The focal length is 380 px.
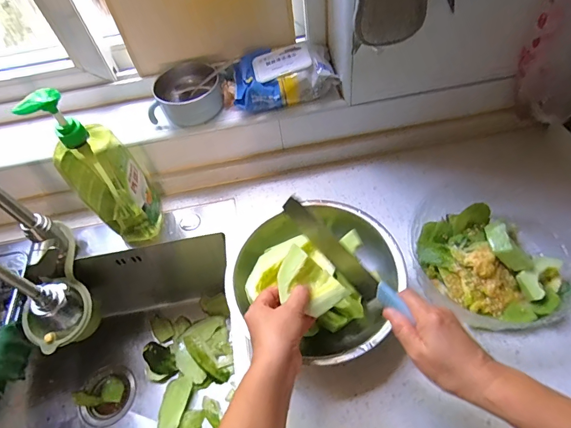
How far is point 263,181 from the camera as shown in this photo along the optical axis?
727mm

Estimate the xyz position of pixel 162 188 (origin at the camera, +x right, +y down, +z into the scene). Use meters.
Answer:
(-0.232, -0.048, 0.717)

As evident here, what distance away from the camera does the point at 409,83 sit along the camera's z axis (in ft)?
2.408

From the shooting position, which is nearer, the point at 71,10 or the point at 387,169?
the point at 71,10

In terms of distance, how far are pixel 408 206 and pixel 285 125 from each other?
0.256 meters

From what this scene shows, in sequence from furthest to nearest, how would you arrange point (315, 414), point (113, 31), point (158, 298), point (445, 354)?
1. point (158, 298)
2. point (113, 31)
3. point (315, 414)
4. point (445, 354)

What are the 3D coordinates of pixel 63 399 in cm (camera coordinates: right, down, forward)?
(-42.4, 35.5, 72.9)

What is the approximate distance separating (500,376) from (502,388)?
0.033ft

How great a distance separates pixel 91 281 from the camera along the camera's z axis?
2.537 feet

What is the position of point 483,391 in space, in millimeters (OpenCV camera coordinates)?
(174, 157, 335)

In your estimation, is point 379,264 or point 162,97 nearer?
point 379,264

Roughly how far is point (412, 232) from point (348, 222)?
112 mm

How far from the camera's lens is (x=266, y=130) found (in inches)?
26.39

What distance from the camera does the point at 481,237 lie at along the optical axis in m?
0.575

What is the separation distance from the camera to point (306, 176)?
2.386 feet

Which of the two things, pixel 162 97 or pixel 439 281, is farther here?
pixel 162 97

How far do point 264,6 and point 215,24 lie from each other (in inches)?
3.55

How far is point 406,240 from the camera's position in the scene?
2.023ft

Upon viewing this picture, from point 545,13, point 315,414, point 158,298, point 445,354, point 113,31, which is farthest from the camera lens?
point 158,298

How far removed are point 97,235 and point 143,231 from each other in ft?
0.372

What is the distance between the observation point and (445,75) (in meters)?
0.696

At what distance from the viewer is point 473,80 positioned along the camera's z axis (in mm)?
681

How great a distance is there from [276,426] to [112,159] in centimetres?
41.5
